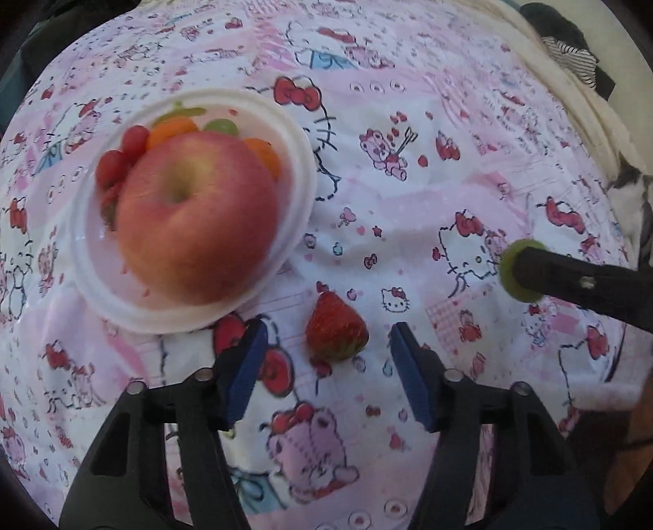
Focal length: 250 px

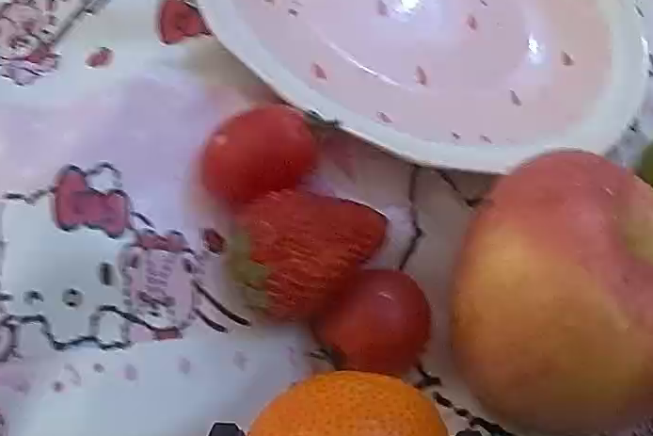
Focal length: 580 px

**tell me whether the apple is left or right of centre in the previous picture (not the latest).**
Left

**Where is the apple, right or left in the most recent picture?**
Right

